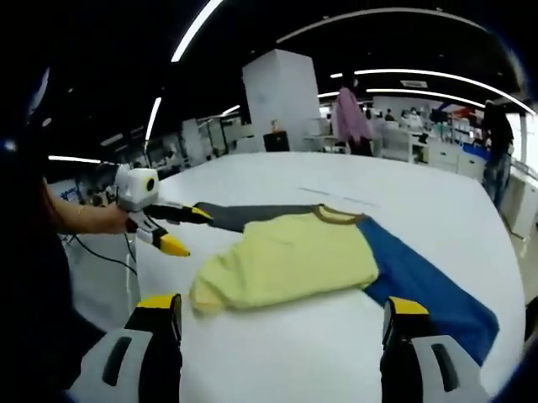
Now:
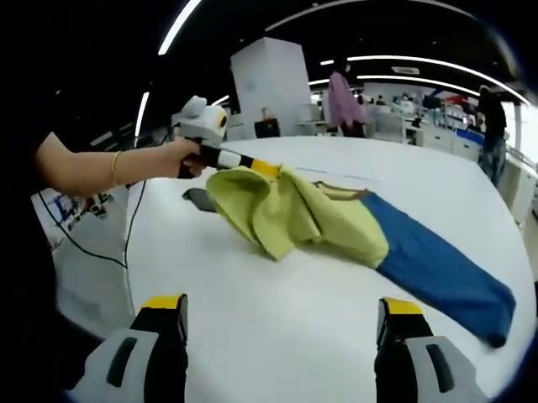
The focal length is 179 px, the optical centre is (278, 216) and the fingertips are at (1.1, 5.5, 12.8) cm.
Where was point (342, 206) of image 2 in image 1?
[338, 231]
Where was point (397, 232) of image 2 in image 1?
[387, 256]
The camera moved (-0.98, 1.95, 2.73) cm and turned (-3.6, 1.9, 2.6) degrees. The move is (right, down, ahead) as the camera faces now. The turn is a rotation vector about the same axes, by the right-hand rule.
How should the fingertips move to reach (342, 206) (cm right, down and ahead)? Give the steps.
Match in image 1: (338, 231)
Lens distortion: too large to triangulate
Estimated depth ≈ 31.8 cm
Right of the camera ≈ 12.0 cm
Down from the camera ≈ -1.8 cm
From the fingertips = (right, down, depth) - fingertips = (12.0, -1.8, 31.8) - (1.1, 5.5, 12.8) = (10.9, -7.3, 19.0) cm
If I closed now, would that point be between the fingertips? no
